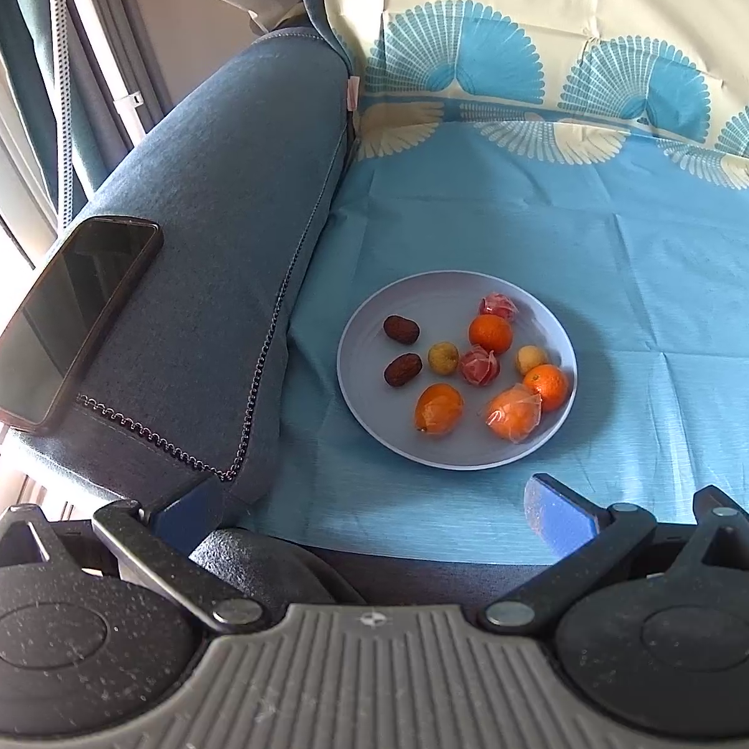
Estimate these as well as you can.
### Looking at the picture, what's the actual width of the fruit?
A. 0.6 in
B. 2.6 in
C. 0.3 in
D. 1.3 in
D. 1.3 in

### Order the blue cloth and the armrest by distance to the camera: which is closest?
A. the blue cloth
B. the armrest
B. the armrest

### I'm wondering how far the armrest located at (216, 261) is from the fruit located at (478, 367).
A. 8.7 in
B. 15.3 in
A. 8.7 in

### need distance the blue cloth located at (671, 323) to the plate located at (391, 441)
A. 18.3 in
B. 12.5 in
B. 12.5 in

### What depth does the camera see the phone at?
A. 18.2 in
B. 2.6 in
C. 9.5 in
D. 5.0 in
C. 9.5 in

